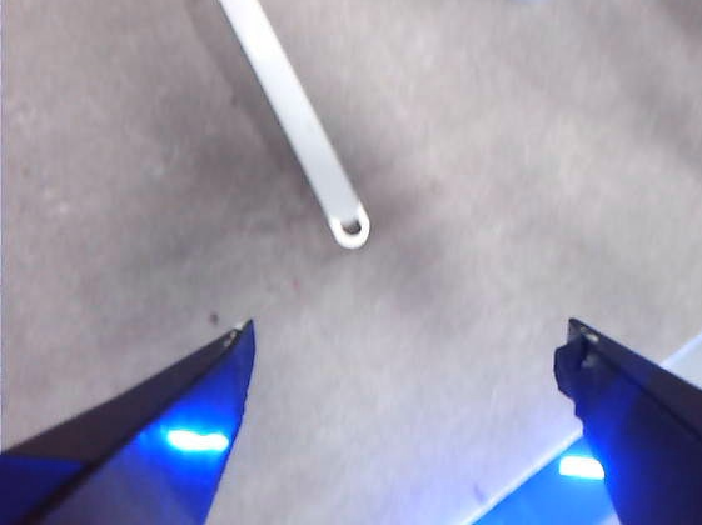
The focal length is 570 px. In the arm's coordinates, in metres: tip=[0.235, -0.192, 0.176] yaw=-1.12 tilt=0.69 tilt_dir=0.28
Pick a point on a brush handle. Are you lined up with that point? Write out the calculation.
Brush handle: at (289, 106)
Spot straight below the gripper: (366, 381)
Error right in the picture ≈ -0.046 m
Error up in the picture ≈ 0.149 m
Picture right, in the arm's axes = (cos(yaw), sin(yaw)) = (cos(-1.12), sin(-1.12)) = (0.436, -0.900)
Picture up, in the arm's axes = (-sin(yaw), cos(yaw)) = (0.900, 0.436)
Move = error right * picture right + error up * picture up = -0.046 * (0.436, -0.900) + 0.149 * (0.900, 0.436) = (0.114, 0.106) m
Goal = tip + move = (0.235, -0.192) + (0.114, 0.106) = (0.349, -0.086) m
Length of the move = sqrt(0.114^2 + 0.106^2) = 0.156 m
Lined up (within 0.02 m)? 0.156 >= 0.02, so no
